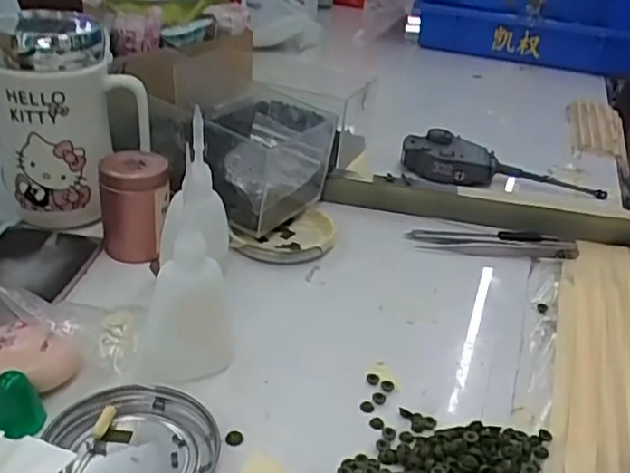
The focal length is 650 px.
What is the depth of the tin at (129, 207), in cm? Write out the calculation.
Edges: (132, 150), (137, 263)
True size ≈ 7.7 cm
Size in pixels = √((137 - 132)² + (263 - 150)²) = 113 px
Depth = focal length · true size / size in pixels = 650 · 7.7 / 113 = 44.3 cm
